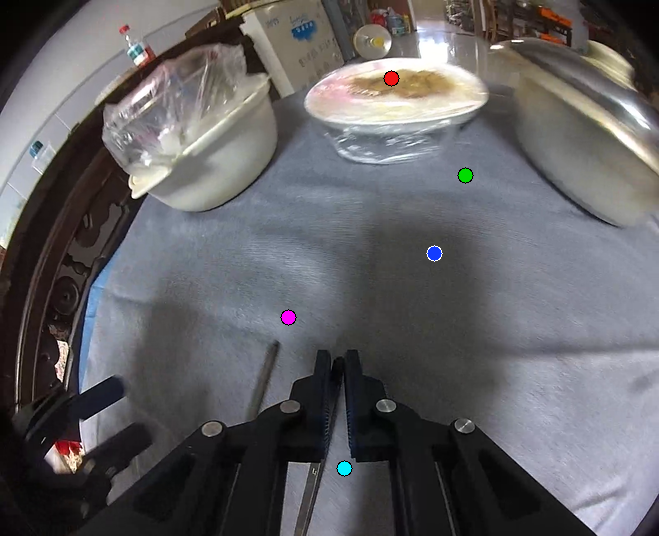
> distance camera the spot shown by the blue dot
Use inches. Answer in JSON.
{"answer_in": 5.7}
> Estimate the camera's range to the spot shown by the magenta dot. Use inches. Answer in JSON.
{"answer_in": 6.1}
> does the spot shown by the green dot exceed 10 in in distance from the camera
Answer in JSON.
{"answer": false}
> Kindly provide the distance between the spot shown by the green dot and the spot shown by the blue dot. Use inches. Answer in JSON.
{"answer_in": 3.0}
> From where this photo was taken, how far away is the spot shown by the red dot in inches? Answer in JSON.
{"answer_in": 8.4}
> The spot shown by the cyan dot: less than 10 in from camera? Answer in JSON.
{"answer": true}
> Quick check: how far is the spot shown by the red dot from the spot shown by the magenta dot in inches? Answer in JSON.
{"answer_in": 11.3}
